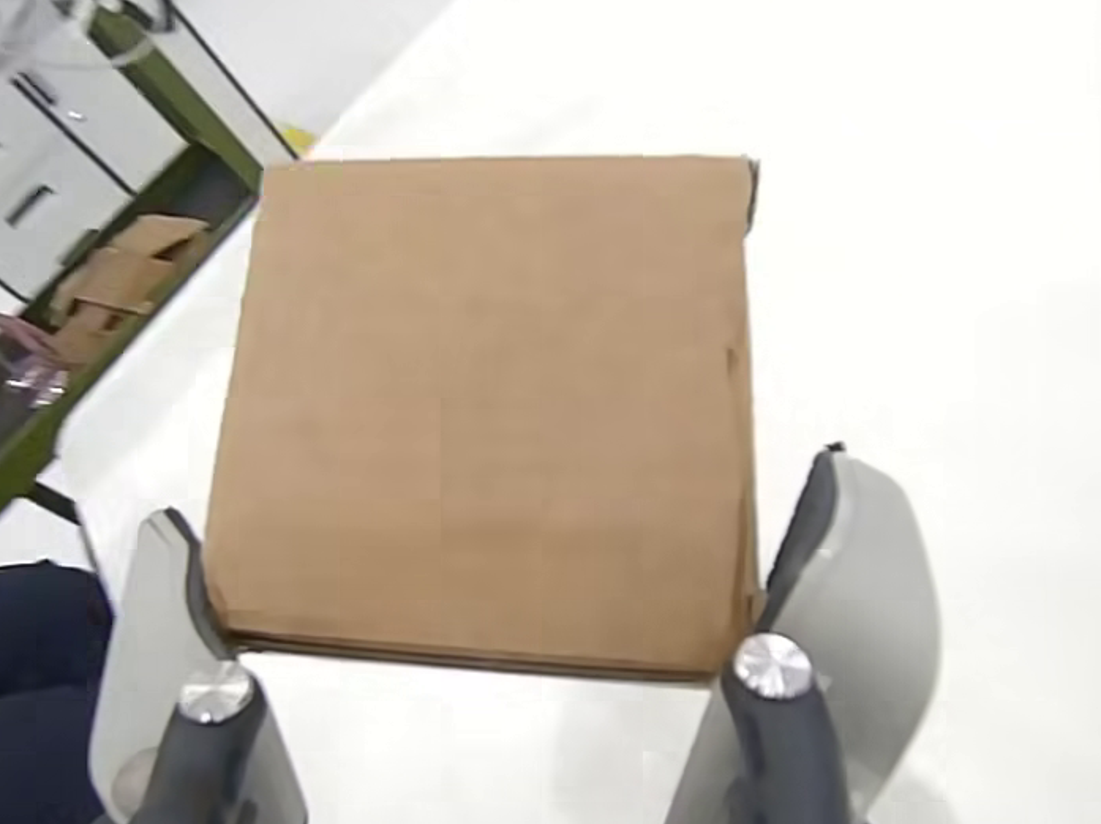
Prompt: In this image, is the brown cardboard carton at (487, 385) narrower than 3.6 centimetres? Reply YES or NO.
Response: NO.

